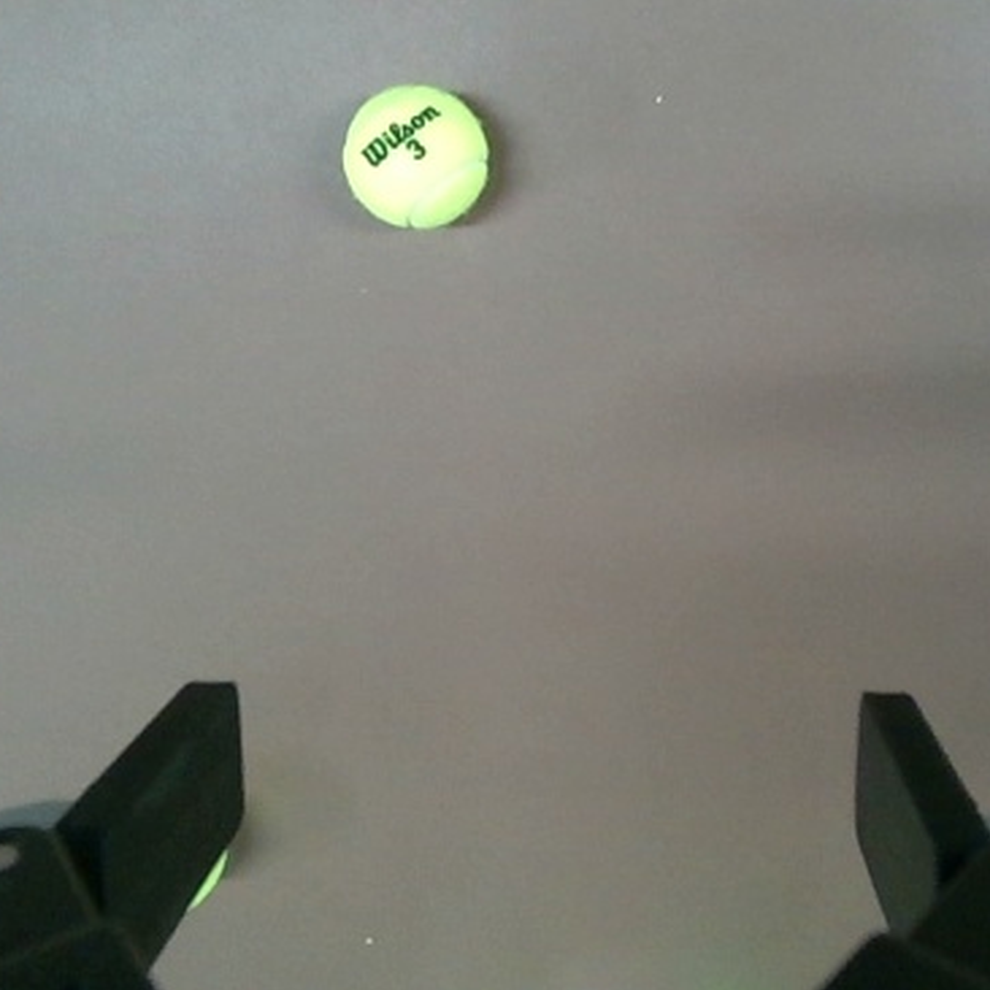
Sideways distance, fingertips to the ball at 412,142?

Just about 8.4 centimetres to the left.

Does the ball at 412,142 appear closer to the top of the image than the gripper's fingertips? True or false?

True.

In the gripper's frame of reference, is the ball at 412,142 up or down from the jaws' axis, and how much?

Approximately 13.2 centimetres up.

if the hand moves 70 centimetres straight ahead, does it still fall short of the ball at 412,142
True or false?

false

